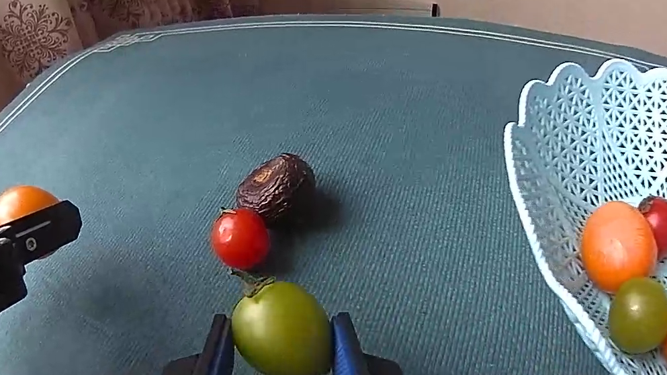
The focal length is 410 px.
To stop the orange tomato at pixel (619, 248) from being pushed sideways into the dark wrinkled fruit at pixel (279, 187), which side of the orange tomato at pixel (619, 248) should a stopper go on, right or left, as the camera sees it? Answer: Left
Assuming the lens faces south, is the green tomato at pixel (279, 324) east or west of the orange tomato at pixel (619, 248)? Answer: East
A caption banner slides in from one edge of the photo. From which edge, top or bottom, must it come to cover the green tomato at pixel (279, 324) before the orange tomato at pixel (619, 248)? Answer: Bottom
